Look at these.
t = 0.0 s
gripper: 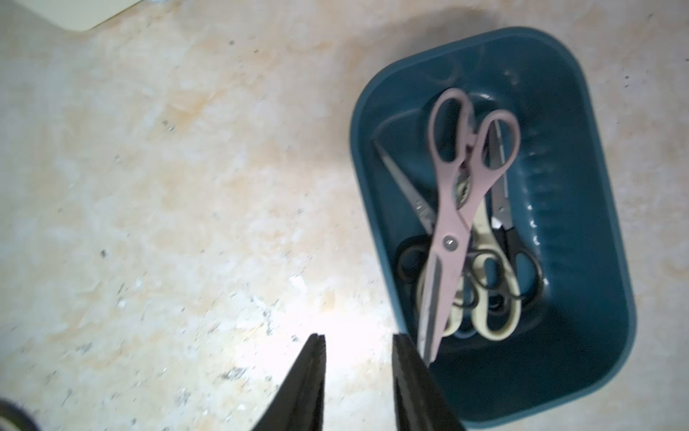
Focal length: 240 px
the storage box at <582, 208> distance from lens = 7 inches
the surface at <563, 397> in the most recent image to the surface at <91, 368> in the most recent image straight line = 16 inches
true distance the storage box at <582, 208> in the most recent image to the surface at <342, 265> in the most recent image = 8 inches
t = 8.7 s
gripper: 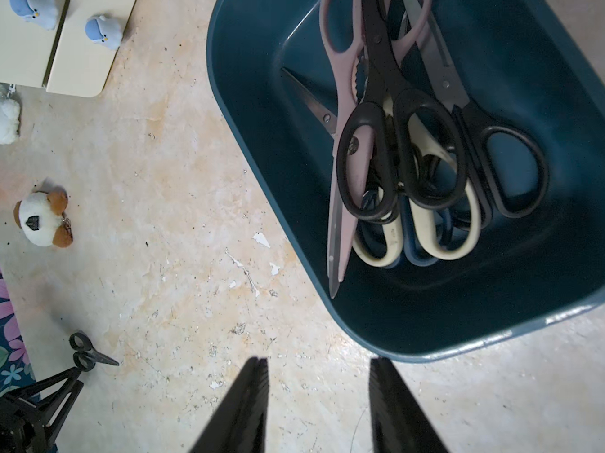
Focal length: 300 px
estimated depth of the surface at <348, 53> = 7 inches
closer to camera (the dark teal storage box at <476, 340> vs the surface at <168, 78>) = The dark teal storage box at <476, 340>
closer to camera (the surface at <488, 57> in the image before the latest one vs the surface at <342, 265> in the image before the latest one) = The surface at <488, 57> in the image before the latest one
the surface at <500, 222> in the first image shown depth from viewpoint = 9 inches
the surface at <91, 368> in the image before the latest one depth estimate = 9 inches
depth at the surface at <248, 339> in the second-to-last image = 9 inches
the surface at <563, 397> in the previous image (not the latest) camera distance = 7 inches
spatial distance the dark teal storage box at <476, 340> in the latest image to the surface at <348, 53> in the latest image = 7 inches
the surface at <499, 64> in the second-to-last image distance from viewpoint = 7 inches
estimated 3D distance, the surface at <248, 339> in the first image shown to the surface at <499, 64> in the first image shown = 12 inches
